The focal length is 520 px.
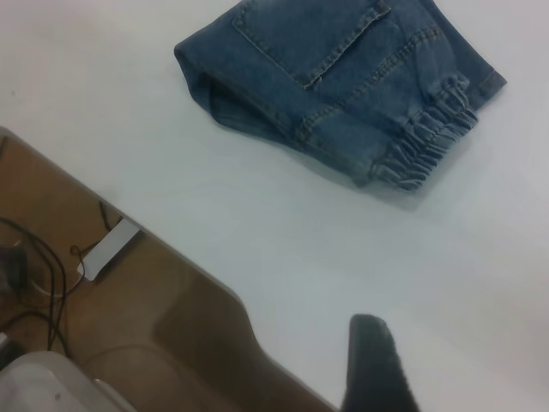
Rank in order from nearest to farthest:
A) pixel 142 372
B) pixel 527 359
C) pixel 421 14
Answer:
pixel 527 359, pixel 421 14, pixel 142 372

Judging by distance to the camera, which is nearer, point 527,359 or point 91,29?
point 527,359

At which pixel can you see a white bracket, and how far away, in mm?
[107,249], 1454 mm

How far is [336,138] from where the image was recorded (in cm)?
44.6

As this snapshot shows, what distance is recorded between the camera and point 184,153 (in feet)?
1.661

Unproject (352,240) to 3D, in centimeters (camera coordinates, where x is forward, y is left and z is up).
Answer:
(44.8, -7.1, -2.6)

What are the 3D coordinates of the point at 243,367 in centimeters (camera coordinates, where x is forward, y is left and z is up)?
(129.0, 6.6, -38.7)

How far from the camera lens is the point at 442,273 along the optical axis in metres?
0.428

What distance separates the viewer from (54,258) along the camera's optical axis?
4.890 ft

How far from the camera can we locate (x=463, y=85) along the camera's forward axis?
47.7cm

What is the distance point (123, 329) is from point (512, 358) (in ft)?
3.751

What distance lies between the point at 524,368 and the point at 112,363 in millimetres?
1139

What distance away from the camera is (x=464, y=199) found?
1.502 ft

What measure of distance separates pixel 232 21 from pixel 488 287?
1.151 feet

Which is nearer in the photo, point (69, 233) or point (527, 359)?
point (527, 359)

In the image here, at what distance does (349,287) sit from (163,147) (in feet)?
0.744

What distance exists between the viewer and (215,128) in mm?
517

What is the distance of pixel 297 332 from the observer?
1.360ft
